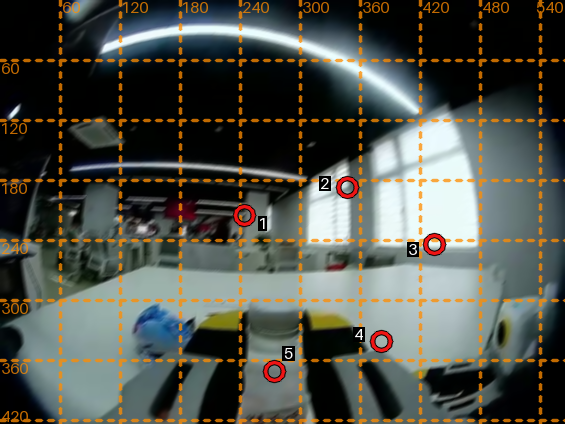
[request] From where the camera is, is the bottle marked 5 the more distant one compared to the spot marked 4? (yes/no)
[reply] No
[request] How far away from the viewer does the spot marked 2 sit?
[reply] 3.61 m
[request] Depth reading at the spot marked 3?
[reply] 1.71 m
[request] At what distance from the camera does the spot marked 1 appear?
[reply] 5.32 m
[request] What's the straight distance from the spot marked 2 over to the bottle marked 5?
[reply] 3.79 m
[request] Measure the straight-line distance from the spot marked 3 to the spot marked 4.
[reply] 2.20 m
